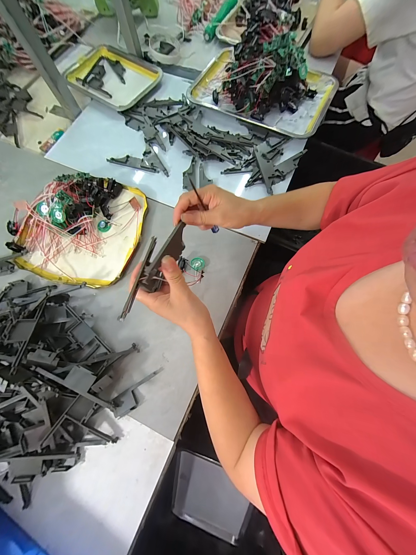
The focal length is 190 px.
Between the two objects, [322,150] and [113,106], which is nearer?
[113,106]

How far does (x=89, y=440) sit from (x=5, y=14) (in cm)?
78.9

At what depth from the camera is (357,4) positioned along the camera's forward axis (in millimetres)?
499

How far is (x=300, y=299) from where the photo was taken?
0.746 feet

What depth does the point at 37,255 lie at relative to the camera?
42.0cm

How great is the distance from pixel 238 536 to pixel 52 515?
2.168 ft

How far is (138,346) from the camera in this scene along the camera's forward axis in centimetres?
36.8

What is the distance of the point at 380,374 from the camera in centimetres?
15.8

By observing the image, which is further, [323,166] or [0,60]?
[323,166]

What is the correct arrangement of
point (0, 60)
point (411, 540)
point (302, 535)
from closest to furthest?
point (411, 540) < point (302, 535) < point (0, 60)

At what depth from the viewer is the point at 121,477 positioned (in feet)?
1.039

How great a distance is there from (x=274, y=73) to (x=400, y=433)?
26.25 inches

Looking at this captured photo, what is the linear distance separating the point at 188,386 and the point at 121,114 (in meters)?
0.683

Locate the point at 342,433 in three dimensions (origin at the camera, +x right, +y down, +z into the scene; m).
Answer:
(0.110, 0.128, 0.159)

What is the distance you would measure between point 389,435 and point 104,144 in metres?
0.706

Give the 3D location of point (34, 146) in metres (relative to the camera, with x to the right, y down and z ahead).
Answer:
(-0.470, -0.355, 0.527)

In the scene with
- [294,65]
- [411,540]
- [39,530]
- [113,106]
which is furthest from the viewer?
[113,106]

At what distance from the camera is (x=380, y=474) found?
0.425 feet

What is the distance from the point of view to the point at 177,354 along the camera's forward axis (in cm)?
36.3

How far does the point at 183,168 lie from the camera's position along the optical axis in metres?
0.474

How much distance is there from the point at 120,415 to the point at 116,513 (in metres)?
0.140

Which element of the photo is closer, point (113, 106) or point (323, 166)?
point (113, 106)

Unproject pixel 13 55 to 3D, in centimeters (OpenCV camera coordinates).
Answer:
(-56.3, -64.4, 56.4)
